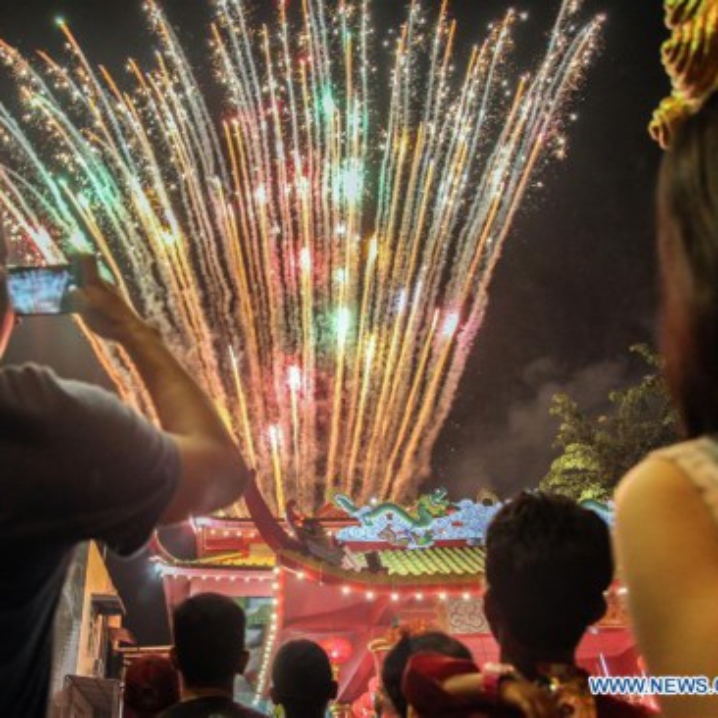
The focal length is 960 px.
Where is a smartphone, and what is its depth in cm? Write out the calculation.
Location: (38, 289)
Edges: (10, 295), (71, 281)
Size in the image = √((71 − 10)² + (295 − 281)²) = 63 px
Actual size ≈ 8.5 cm
Depth = focal length × actual size / size in the image = 960 × 8.5 / 63 = 129.5 cm
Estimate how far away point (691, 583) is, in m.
0.893
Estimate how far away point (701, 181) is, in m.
0.992
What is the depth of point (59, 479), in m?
1.021
